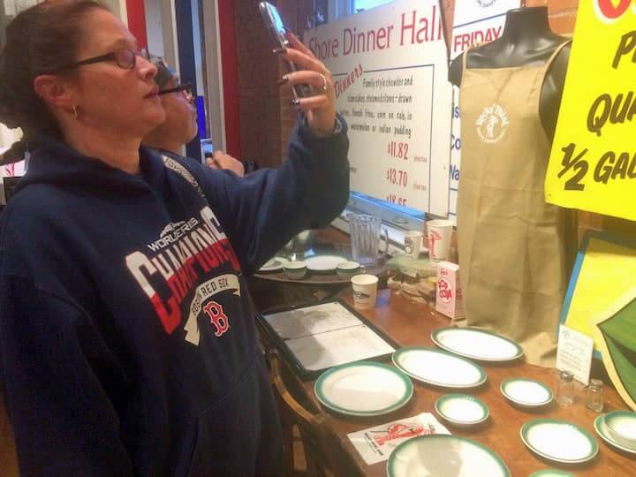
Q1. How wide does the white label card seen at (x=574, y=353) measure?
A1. Around 0.09 m.

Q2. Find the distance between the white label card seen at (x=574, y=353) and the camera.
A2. Around 1.75 m.

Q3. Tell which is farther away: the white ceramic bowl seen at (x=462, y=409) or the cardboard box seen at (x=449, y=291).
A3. The cardboard box.

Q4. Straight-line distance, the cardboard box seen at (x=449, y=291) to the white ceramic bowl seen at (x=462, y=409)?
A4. Around 0.51 m.

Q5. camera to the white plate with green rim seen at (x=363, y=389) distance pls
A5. Around 1.79 m.

